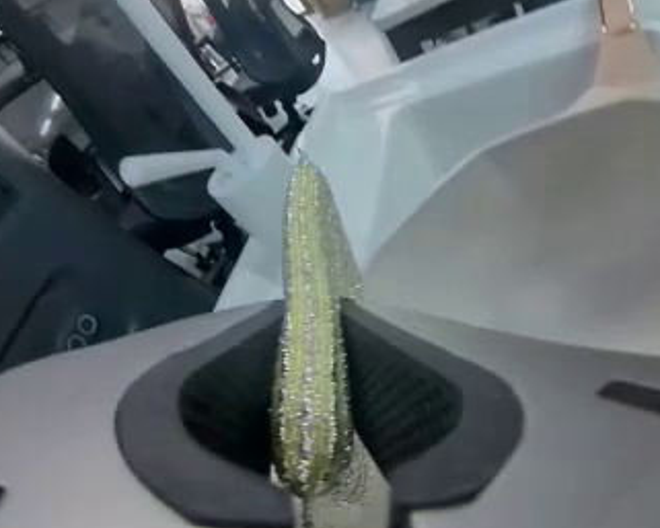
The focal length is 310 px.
Which is closer to the camera if you compare the spot at (105, 261) and the point at (311, 315)? Tell me briefly.
the point at (311, 315)
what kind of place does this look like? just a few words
an indoor workspace with equipment
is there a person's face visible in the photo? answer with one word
no
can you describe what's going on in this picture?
a gripper with dark, ridged pads is in the foreground, with a long, yellow-green striped object that sparkles standing upright between its fingers. behind it are pale, angular surfaces and a white bar with a lever-like piece sticking out. the upper left is cluttered with dark equipment and what looks like a black chair.
Between the spot at (60, 144) and the point at (311, 315), what's the distance (inches)? Tell me briefly.
Approximately 48.0 inches.
